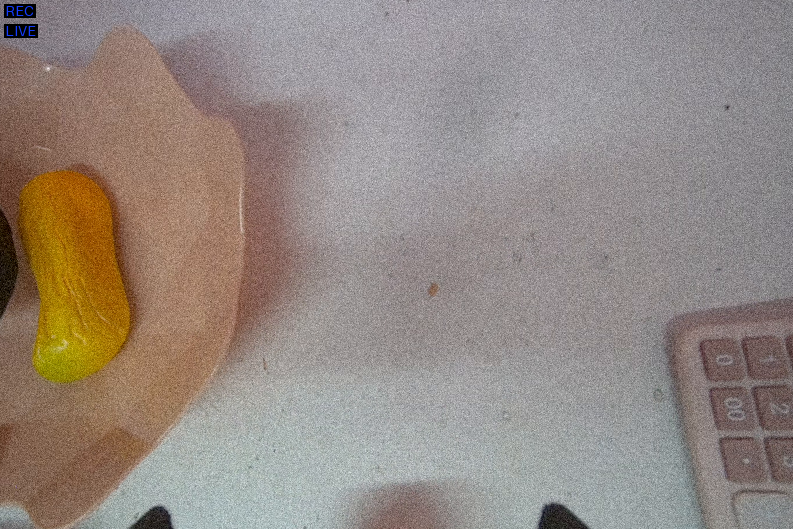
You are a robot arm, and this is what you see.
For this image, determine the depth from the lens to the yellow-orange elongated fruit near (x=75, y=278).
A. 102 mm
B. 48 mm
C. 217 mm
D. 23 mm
C
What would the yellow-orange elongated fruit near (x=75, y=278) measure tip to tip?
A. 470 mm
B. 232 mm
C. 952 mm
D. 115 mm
D
